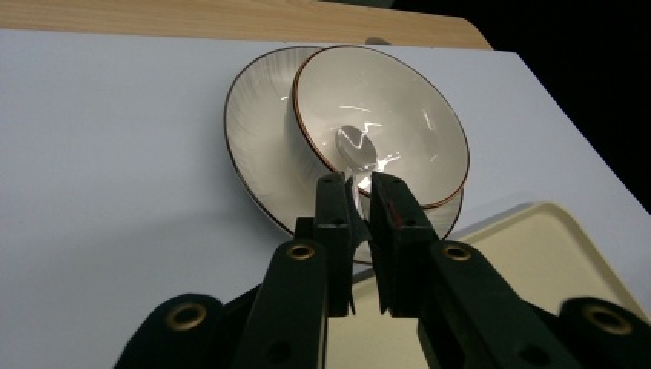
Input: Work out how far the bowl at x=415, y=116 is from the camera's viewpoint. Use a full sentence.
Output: The camera sees the bowl at x=415, y=116 at a depth of 23.2 cm.
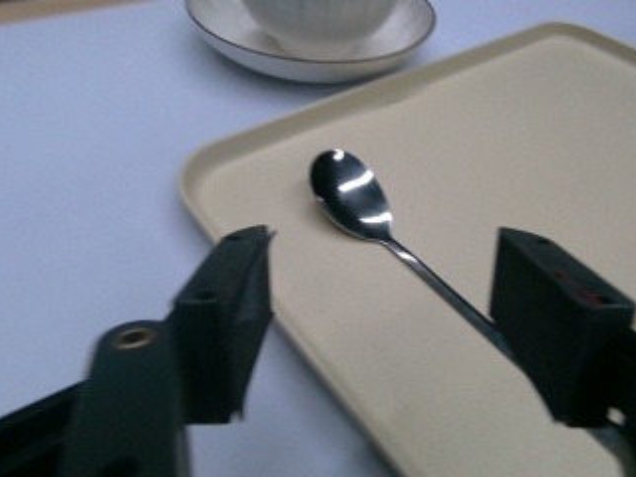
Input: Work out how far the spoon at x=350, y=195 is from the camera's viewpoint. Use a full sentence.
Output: The camera sees the spoon at x=350, y=195 at a depth of 21.1 cm.
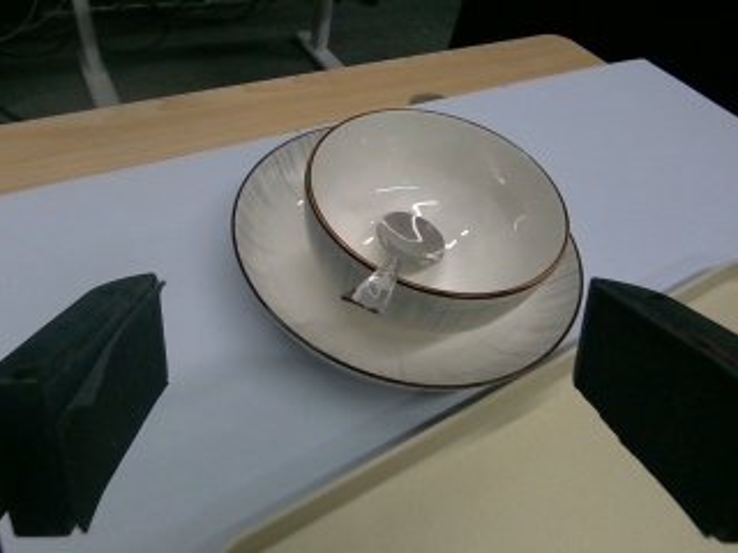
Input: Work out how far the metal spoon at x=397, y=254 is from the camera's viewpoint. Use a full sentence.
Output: The camera sees the metal spoon at x=397, y=254 at a depth of 25.1 cm.
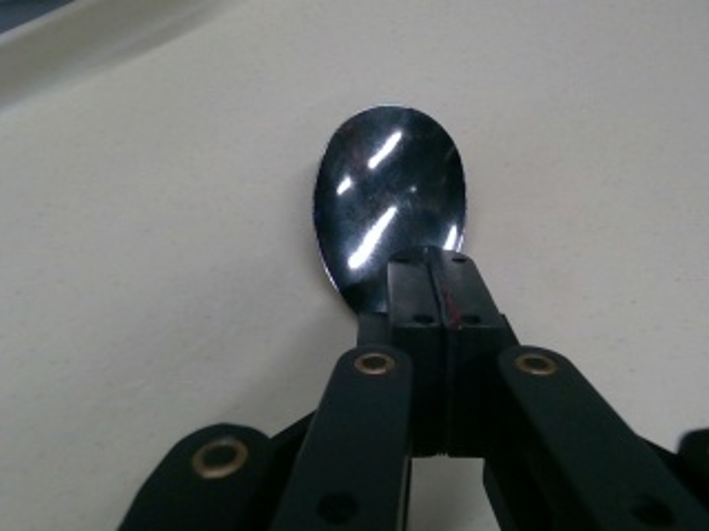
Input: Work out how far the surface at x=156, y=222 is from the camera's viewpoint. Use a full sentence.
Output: The camera sees the surface at x=156, y=222 at a depth of 12.2 cm.
